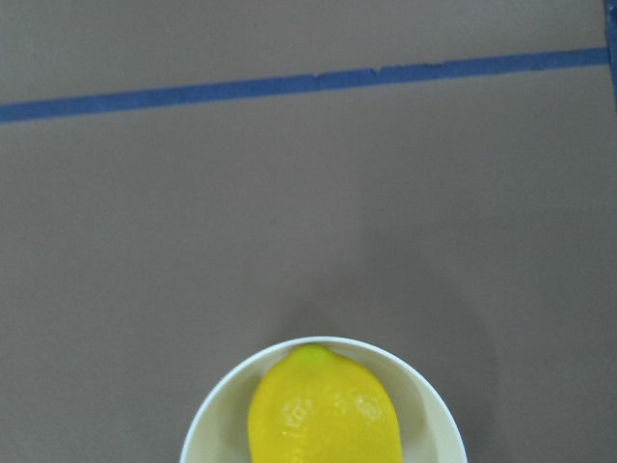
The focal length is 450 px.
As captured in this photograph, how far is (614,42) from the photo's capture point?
0.245 m

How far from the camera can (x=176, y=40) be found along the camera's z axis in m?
0.240

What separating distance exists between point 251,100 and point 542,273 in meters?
0.179

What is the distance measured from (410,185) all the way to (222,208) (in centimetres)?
10.0

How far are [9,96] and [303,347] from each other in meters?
0.203

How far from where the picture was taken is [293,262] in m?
0.234

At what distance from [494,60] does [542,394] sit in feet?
0.589

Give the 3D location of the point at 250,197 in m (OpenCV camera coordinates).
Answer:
(-0.031, -0.019, 0.236)

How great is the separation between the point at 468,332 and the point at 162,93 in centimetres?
20.4

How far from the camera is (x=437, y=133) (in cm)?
24.0

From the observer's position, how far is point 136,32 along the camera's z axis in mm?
240

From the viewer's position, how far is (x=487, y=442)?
230mm

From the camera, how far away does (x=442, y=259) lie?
0.236 meters

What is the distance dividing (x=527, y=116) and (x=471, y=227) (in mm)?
68

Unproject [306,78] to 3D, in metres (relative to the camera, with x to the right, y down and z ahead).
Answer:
(-0.002, -0.083, 0.241)

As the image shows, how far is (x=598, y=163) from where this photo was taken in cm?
24.1

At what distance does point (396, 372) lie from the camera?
7.91 inches

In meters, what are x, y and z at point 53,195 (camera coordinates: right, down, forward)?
(-0.133, -0.020, 0.234)
